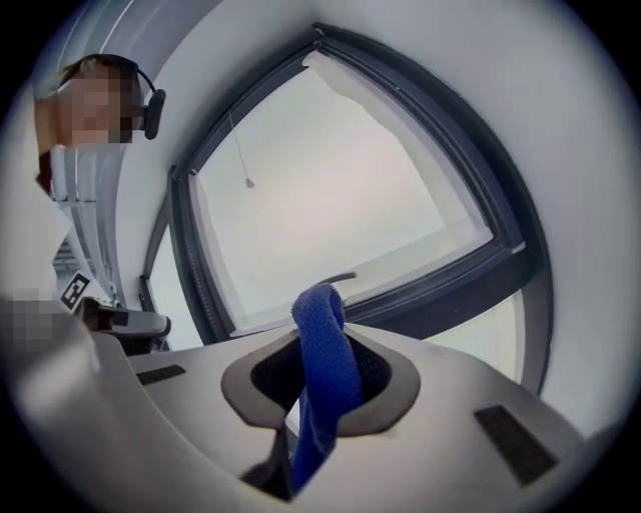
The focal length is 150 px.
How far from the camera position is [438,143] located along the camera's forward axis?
206 millimetres

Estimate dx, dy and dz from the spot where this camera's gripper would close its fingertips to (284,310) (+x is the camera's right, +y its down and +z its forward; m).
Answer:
(-0.099, 0.113, 0.301)

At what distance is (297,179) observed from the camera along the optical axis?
0.36 metres

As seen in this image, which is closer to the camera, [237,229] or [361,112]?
[361,112]

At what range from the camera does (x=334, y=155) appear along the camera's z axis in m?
0.32

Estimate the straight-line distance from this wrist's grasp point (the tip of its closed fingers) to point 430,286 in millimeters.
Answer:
215

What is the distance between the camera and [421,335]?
21.5 centimetres

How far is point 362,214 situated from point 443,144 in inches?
8.37

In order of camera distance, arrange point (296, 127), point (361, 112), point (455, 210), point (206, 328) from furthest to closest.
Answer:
point (206, 328) > point (296, 127) > point (361, 112) > point (455, 210)

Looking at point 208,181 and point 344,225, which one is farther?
point 208,181

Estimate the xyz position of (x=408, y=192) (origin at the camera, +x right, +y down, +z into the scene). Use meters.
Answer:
(0.173, -0.119, 0.270)

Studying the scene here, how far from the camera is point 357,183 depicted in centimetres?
30.7

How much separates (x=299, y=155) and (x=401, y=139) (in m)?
0.25

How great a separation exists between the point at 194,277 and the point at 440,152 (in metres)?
0.79

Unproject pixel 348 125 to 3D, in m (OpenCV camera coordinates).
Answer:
(0.062, -0.304, 0.300)

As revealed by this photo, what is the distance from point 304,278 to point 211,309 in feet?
1.26

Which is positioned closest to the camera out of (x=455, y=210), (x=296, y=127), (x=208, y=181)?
(x=455, y=210)

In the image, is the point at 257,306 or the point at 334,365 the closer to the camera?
the point at 334,365

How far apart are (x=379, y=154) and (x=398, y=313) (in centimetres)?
31.8

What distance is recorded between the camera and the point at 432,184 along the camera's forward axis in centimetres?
24.9

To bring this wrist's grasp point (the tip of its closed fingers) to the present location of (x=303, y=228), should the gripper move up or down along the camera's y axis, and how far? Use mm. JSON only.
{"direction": "up", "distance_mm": 109}

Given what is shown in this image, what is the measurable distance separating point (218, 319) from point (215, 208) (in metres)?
0.41

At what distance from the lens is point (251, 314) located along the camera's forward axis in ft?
1.51

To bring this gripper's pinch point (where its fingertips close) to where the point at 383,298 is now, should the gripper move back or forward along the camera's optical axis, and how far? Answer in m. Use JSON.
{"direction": "forward", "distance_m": 0.148}

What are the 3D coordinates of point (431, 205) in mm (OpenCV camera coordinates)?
(216, -91, 256)

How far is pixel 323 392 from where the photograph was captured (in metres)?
0.06

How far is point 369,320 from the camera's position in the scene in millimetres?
246
